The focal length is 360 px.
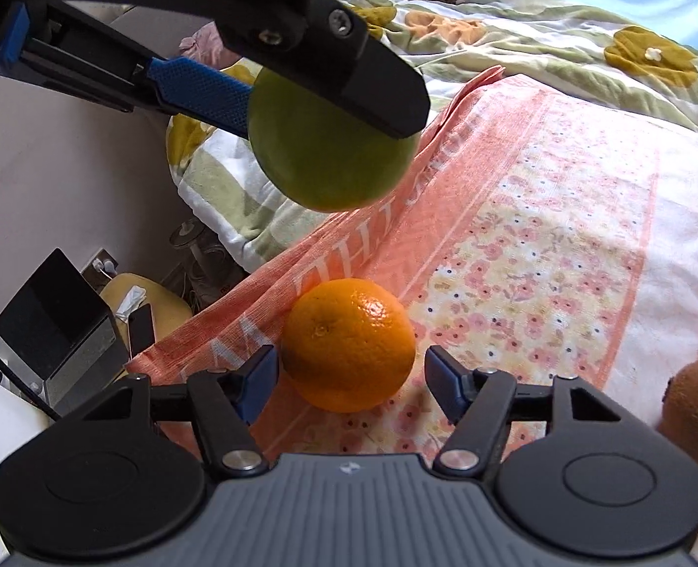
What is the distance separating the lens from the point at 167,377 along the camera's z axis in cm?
14.2

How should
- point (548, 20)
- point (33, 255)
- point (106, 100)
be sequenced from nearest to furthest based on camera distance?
point (106, 100), point (548, 20), point (33, 255)

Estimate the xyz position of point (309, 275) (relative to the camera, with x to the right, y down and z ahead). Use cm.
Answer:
(-1.9, -0.4, 17.2)

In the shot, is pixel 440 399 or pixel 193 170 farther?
pixel 193 170

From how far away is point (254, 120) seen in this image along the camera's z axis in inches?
3.76

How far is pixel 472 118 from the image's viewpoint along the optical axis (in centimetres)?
26.8

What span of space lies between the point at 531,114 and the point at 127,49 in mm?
297

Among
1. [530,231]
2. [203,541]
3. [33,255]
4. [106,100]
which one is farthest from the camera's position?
[33,255]

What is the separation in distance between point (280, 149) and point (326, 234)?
0.287 ft

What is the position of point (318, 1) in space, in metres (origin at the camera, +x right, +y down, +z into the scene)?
(-0.005, -0.045, 0.047)

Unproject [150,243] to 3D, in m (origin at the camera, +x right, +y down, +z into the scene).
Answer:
(-0.688, -0.134, 1.150)

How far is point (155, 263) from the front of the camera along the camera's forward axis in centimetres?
119.3

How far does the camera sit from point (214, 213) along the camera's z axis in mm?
634

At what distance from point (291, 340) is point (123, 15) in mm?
1093

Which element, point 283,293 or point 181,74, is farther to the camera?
point 283,293

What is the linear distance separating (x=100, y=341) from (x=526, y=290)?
85.5 centimetres

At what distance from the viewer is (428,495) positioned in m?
0.050

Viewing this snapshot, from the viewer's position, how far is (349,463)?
5.9 cm

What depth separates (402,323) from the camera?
0.425 feet

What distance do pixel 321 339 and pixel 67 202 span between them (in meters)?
1.195

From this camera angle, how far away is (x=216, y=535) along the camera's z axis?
40 millimetres

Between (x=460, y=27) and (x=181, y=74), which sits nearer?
(x=181, y=74)

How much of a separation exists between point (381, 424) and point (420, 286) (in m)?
0.077
